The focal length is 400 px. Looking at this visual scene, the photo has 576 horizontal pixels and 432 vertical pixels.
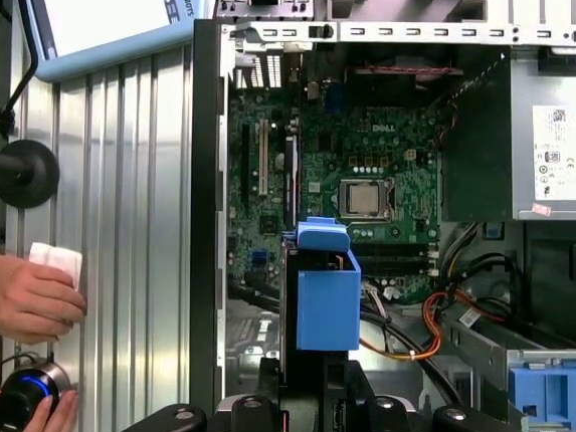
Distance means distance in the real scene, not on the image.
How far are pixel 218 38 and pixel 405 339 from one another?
0.320 metres

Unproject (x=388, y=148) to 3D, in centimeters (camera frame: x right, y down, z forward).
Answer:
(11.7, -7.9, 46.3)

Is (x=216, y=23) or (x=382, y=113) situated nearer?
(x=216, y=23)

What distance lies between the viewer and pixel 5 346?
0.471 meters

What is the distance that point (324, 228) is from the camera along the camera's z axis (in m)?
0.132

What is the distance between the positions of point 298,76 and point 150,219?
0.240 m

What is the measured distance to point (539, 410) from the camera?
30.3 centimetres

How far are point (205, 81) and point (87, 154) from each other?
0.818 ft

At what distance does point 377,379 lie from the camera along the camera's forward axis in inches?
18.54

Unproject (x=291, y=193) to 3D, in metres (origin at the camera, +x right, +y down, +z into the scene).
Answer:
(0.003, -0.022, 0.391)

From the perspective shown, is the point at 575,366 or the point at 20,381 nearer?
the point at 575,366

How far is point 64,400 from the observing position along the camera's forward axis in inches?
17.76

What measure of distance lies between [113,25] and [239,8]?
19.2 centimetres

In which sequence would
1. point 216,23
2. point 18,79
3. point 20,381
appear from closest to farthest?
point 216,23 < point 20,381 < point 18,79

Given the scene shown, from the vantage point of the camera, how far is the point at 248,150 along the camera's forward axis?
0.460m

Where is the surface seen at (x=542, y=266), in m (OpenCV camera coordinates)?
(0.281, 0.056, 0.436)

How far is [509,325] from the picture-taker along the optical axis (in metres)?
0.422

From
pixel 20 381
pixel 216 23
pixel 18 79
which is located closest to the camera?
pixel 216 23

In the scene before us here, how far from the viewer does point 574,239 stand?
380mm

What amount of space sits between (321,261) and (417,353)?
29.4 cm

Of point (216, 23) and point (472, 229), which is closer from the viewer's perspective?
point (216, 23)

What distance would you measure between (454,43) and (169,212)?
1.138ft

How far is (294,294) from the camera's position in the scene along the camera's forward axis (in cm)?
13.2
